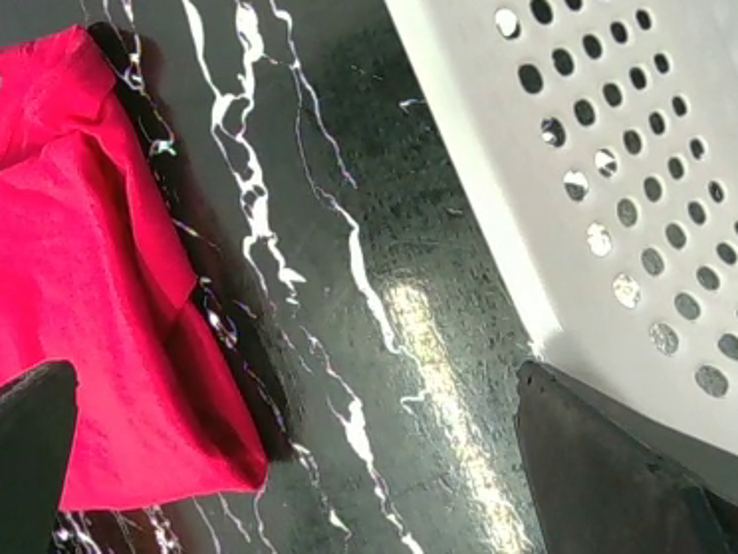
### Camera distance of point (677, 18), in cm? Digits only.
19.3

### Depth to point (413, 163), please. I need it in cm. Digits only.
26.0

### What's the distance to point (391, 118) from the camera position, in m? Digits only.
0.260

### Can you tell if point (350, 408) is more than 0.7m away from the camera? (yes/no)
no

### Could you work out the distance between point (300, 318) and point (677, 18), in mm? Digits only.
179

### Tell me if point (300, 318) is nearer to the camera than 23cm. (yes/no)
no

